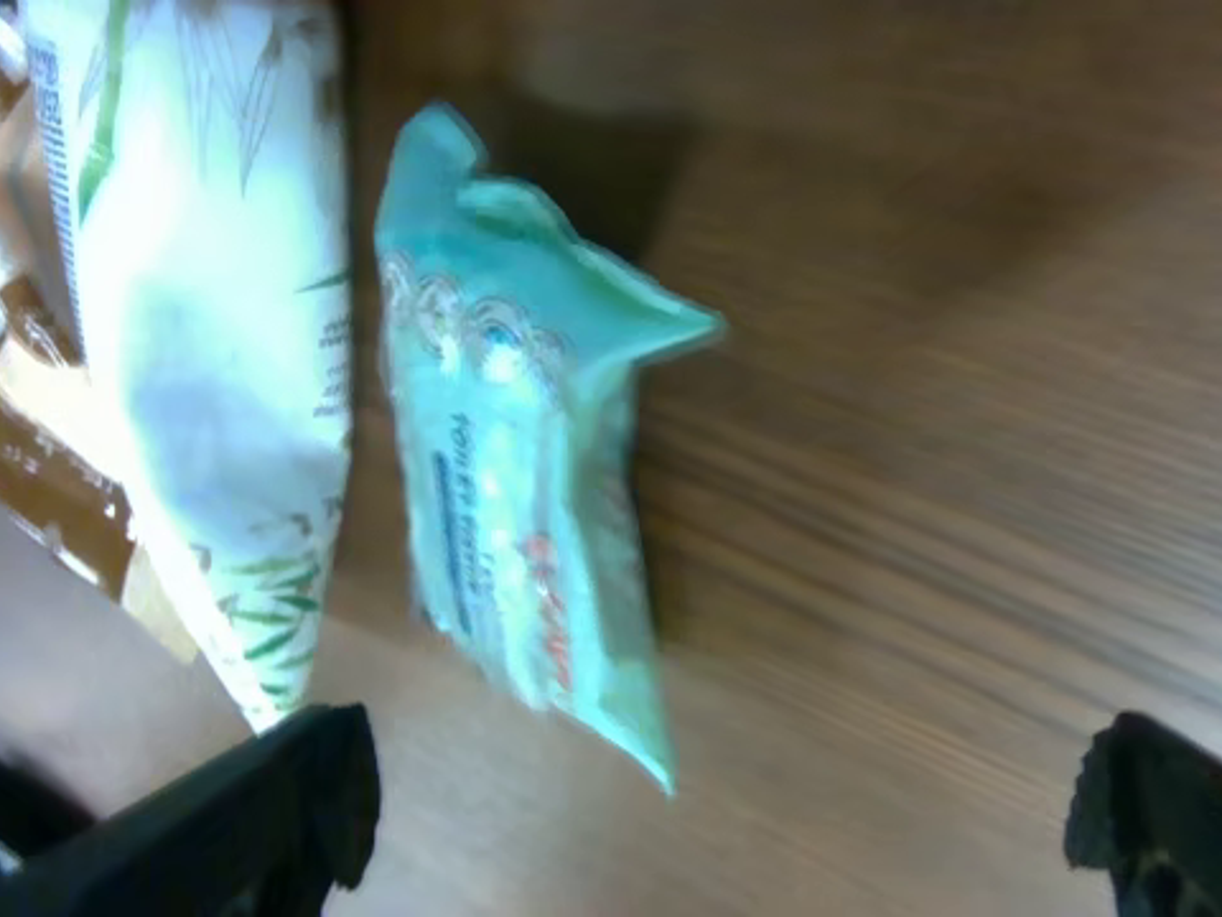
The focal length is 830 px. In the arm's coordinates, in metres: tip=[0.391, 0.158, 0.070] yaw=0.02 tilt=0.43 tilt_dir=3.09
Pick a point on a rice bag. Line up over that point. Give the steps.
Rice bag: pixel (187, 87)
Where the gripper would land: (880, 499)
Gap right in the picture ≈ -0.120 m
Gap up in the picture ≈ 0.072 m
Picture right, in the arm's axes = (cos(yaw), sin(yaw)) = (cos(0.02), sin(0.02)) = (1.000, 0.020)
Picture up, in the arm's axes = (-sin(yaw), cos(yaw)) = (-0.020, 1.000)
Move = gap right × picture right + gap up × picture up = -0.120 × (1.000, 0.020) + 0.072 × (-0.020, 1.000) = (-0.121, 0.070) m
Goal = tip + move = (0.391, 0.158) + (-0.121, 0.070) = (0.270, 0.228) m
Length of the move = √((-0.121)² + 0.070²) = 0.140 m
Lined up before moving (within 0.02 m)? 0.140 ≥ 0.02, so no
